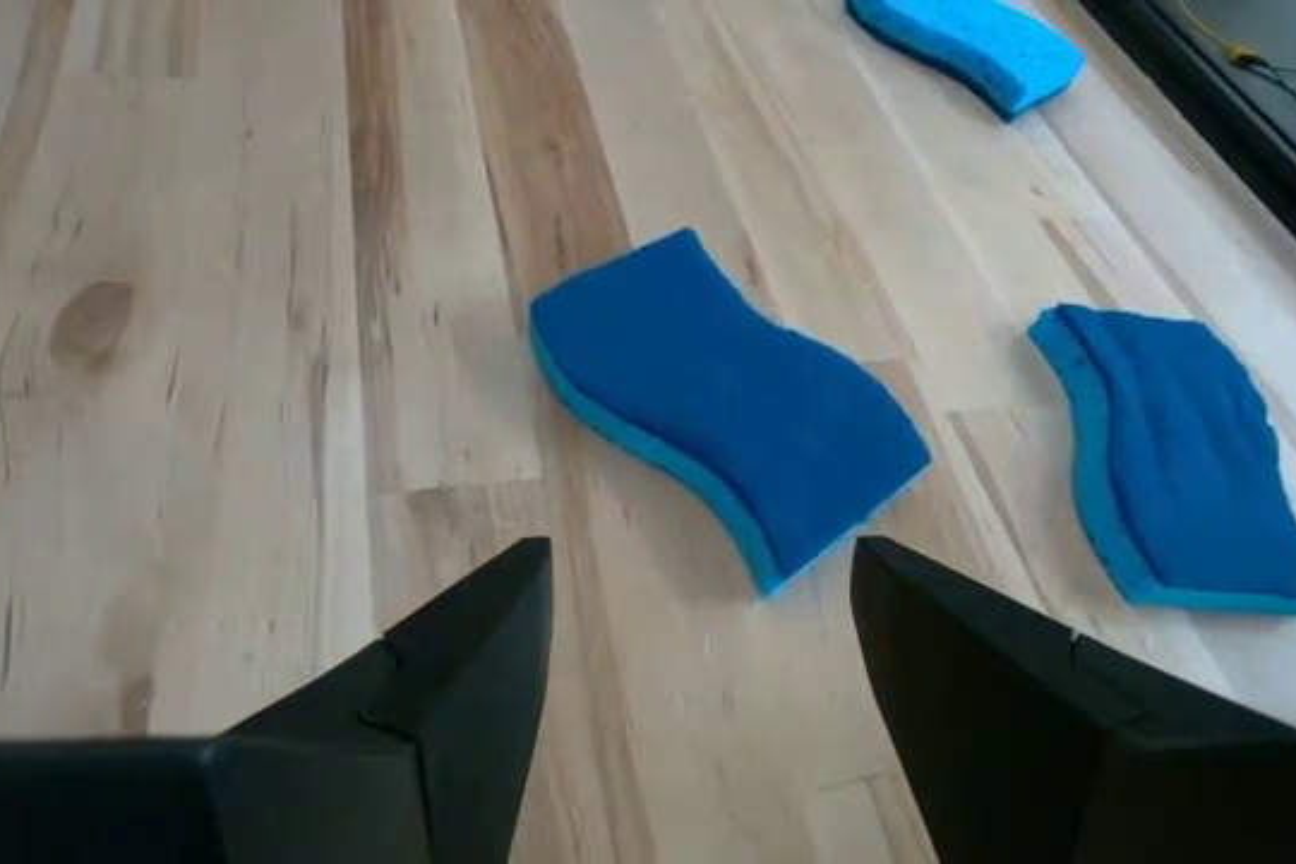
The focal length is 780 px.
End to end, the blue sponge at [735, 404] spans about 10.4 cm.
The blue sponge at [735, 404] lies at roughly 21.0 cm from the camera.
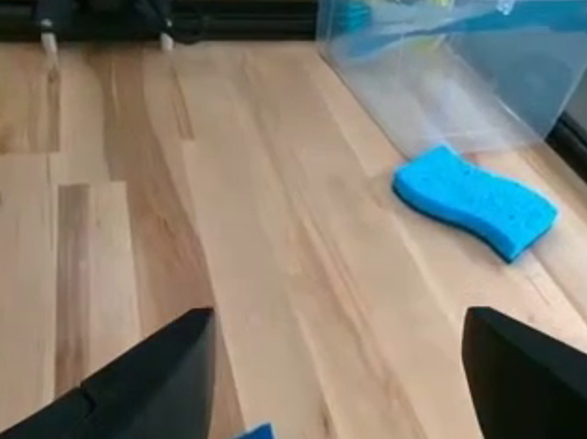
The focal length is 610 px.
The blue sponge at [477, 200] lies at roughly 42.9 cm from the camera.
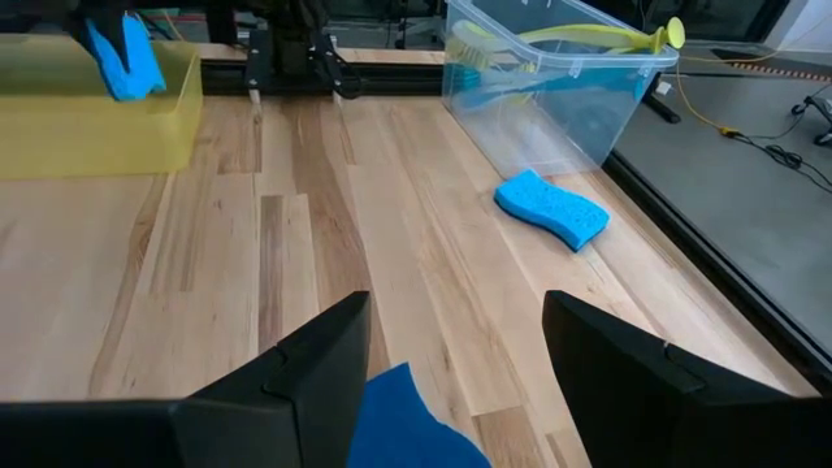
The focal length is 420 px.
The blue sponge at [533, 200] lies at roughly 43.3 cm from the camera.
